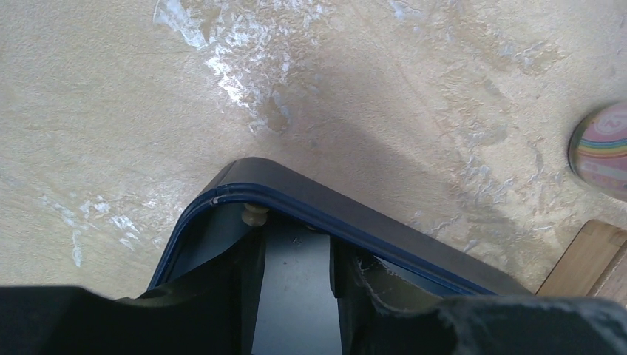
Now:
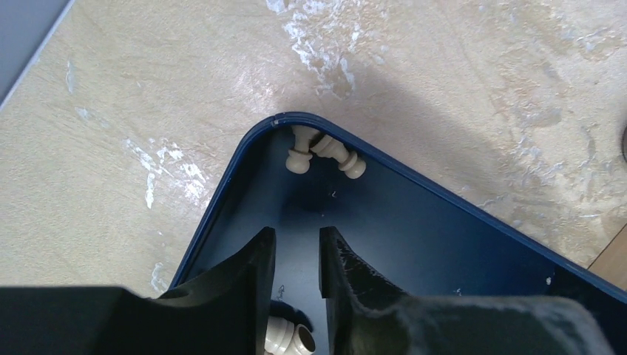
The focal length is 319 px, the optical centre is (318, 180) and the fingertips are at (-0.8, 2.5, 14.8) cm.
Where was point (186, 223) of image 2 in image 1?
[124, 279]
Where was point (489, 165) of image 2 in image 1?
[440, 188]
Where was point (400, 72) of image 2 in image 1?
[337, 100]
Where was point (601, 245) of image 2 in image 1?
[556, 256]
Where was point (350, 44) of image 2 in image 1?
[281, 75]
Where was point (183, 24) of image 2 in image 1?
[92, 66]
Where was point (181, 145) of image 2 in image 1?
[107, 197]
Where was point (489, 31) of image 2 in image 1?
[426, 52]
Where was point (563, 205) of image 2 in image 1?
[516, 221]
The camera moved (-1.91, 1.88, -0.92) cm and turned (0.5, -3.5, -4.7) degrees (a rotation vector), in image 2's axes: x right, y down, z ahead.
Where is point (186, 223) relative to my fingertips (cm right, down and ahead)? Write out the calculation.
Match in image 1: (124, 279)
Lens distortion: small
Corrected for the turn = (124, 279) rotated by (-0.5, 3.5, 4.7) degrees = (142, 264)
Disparity in x = 142 - 186 = -44 px
Pixels from centre = 142 - 318 = -176 px
Depth = (focal length * move right - pixels from centre * move ahead) / disparity = (319 * (-1.91) - (-176) * (-0.92)) / (-44) = (-609.29 - 161.92) / (-44) = -771.21 / (-44) = 17.5 cm
Right of the camera = (x - centre x) * depth / focal length = (186 - 318) * 17.5 / 319 = -7.2 cm
Down from the camera = (y - centre y) * depth / focal length = (223 - 180) * 17.5 / 319 = 2.4 cm
Offset = (right, down, depth) - fingertips = (-7.2, 2.4, 17.5) - (-0.8, 2.5, 14.8) = (-6.4, -0.1, 2.7) cm
Between the fingers? no
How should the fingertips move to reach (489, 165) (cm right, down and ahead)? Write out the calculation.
Match in image 1: (440, 188)
Lens distortion: small
Corrected for the turn = (440, 188) rotated by (-0.5, 3.5, 4.7) degrees = (462, 202)
Disparity in y = 202 - 165 = 37 px
Pixels from centre = 202 - 180 = 22 px
Depth = (focal length * move down - pixels from centre * move ahead) / disparity = (319 * 1.88 - 22 * (-0.92)) / 37 = (599.72 - (-20.24)) / 37 = 619.96 / 37 = 16.8 cm
Right of the camera = (x - centre x) * depth / focal length = (489 - 318) * 16.8 / 319 = 9.0 cm
Down from the camera = (y - centre y) * depth / focal length = (165 - 180) * 16.8 / 319 = -0.8 cm
Offset = (right, down, depth) - fingertips = (9.0, -0.8, 16.8) - (-0.8, 2.5, 14.8) = (9.8, -3.3, 2.0) cm
Between the fingers? no
